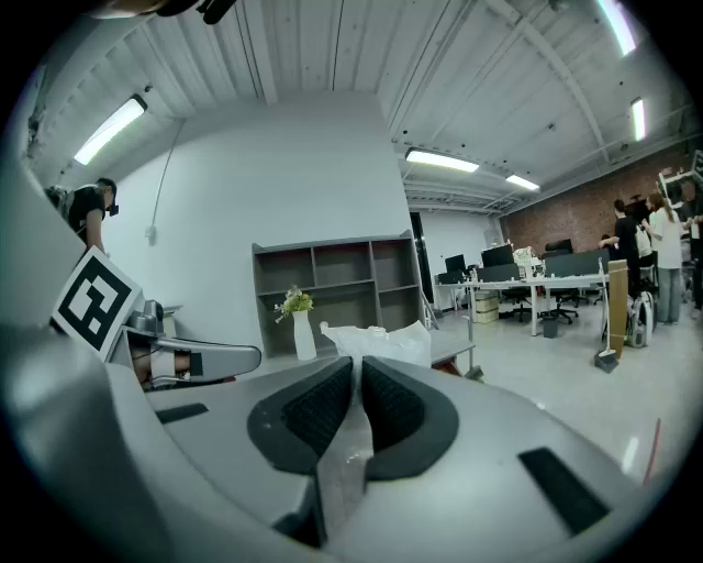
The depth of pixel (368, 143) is 109.3 centimeters.
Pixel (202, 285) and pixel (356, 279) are 96.0 centimeters apart.
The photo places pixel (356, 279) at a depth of 97.9 centimeters.
